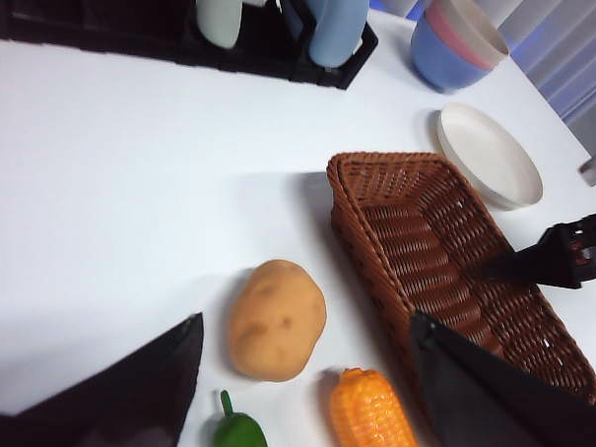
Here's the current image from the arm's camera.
Q: During a left-to-right gripper sweep in the camera's view, is the corn reached after or before the gripper's present spot?
(A) before
(B) after
A: B
Q: If the image were flipped top-to-bottom, would the potato lie to the left or right of the corn?
(A) right
(B) left
A: B
